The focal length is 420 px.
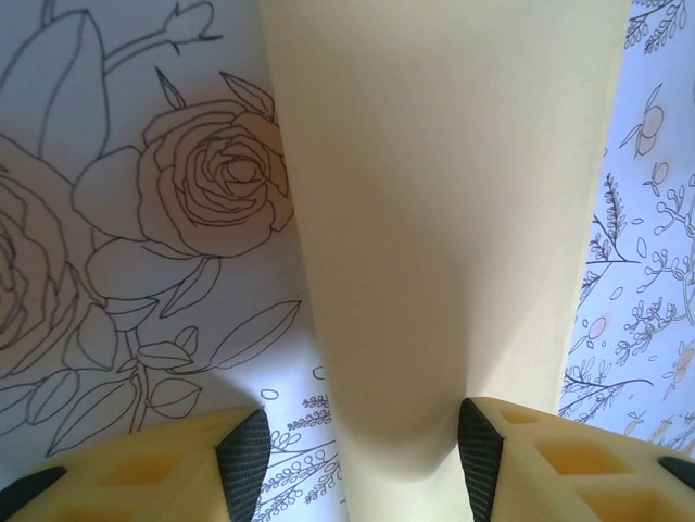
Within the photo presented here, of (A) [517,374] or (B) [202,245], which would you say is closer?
(B) [202,245]

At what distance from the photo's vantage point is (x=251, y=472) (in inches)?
3.47

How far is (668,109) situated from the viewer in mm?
121

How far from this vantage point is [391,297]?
0.093 meters

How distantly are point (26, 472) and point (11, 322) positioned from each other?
29mm

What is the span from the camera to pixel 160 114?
0.062m

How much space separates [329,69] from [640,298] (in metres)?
0.148

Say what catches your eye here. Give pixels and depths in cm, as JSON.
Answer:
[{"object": "paper", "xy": [445, 218], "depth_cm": 9.1}]

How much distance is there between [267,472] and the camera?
99mm

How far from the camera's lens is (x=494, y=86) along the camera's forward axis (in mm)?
86

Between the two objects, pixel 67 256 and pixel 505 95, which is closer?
pixel 67 256

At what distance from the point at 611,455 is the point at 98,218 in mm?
86

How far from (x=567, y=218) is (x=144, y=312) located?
0.344ft

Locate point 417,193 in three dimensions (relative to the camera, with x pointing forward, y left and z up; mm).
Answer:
(86, -13, 14)

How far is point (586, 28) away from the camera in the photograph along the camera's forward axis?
9.3cm

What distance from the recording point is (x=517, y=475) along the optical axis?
0.206ft

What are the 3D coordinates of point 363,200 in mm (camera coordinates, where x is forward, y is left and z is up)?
(82, -2, 12)

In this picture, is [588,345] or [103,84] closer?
[103,84]
